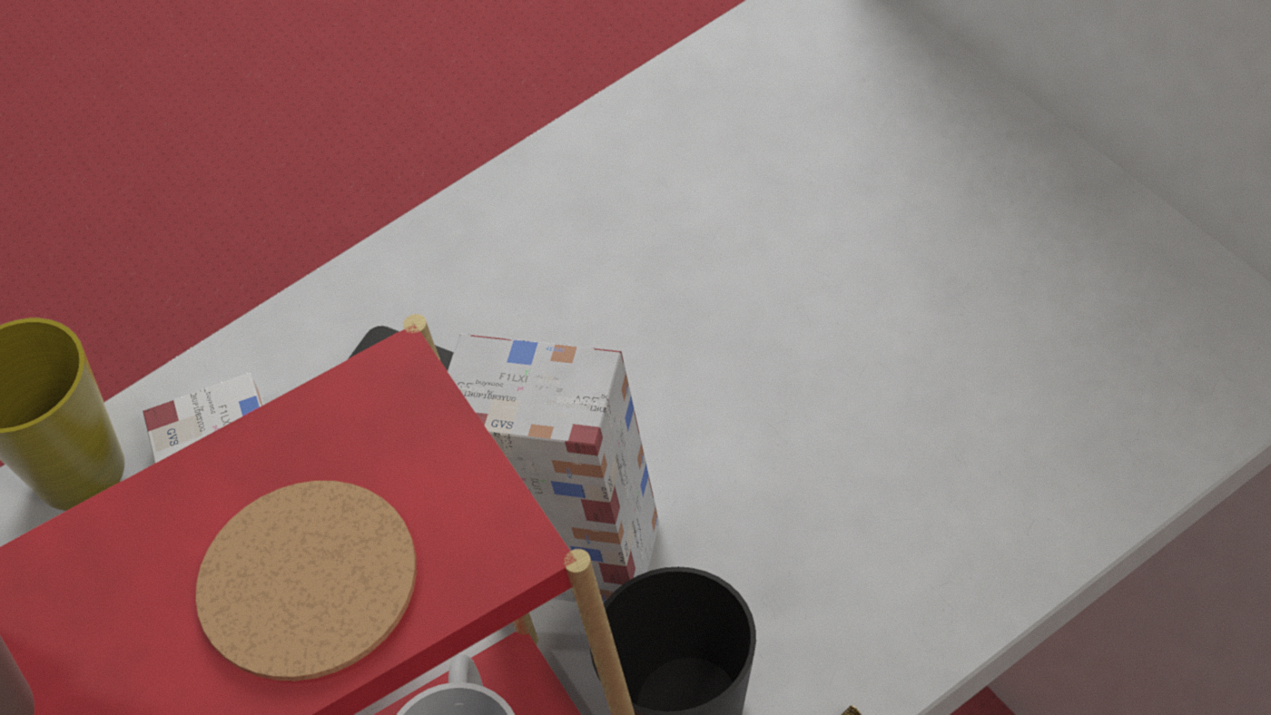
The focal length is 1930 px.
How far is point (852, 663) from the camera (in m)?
1.120
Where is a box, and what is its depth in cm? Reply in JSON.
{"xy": [568, 444], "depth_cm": 101.6}
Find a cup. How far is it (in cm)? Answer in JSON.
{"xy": [682, 642], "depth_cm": 112.2}
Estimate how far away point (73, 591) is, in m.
0.836
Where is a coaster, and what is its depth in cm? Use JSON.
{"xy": [306, 581], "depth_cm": 82.0}
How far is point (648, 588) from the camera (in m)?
1.083
